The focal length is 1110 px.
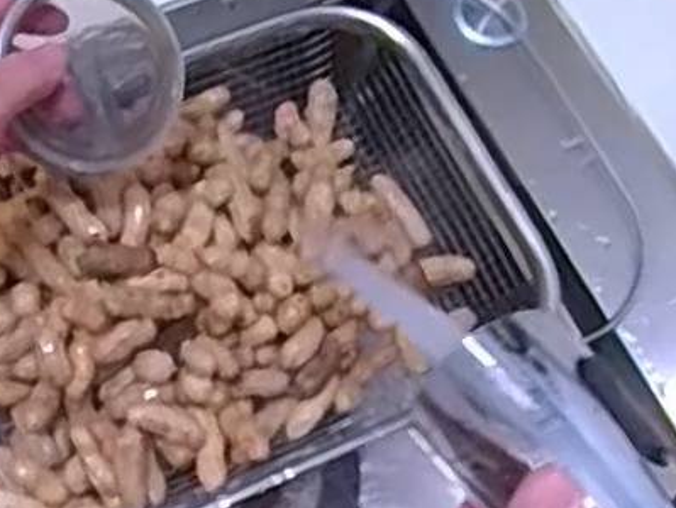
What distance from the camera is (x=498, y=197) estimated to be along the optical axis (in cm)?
56.1

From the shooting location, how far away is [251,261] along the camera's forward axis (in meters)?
0.511

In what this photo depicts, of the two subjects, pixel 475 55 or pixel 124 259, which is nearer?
pixel 124 259

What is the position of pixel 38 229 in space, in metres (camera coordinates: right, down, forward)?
(-0.135, -0.011, 0.492)

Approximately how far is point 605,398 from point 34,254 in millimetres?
290

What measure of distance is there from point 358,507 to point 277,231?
22.8 cm

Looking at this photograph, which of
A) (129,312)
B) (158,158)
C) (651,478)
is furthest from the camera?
(158,158)

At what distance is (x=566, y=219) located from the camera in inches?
21.52

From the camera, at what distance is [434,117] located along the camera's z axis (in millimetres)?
575

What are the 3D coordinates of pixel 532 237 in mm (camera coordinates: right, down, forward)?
(93, -7, 552)

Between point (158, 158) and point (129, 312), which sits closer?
point (129, 312)

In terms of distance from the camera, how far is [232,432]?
49.7 centimetres

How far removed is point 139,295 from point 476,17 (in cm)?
23.3

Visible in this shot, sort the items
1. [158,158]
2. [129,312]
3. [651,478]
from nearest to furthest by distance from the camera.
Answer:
[651,478]
[129,312]
[158,158]

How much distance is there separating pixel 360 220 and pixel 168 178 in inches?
3.80

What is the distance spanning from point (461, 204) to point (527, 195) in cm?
3.5

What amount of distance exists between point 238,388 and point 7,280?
0.382ft

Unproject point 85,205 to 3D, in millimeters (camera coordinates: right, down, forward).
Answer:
(-114, -22, 495)

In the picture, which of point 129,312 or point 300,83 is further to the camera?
point 300,83

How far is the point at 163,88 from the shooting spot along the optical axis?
455 millimetres

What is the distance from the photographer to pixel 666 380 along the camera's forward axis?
0.521 metres

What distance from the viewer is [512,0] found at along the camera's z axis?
579mm

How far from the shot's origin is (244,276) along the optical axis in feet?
1.667
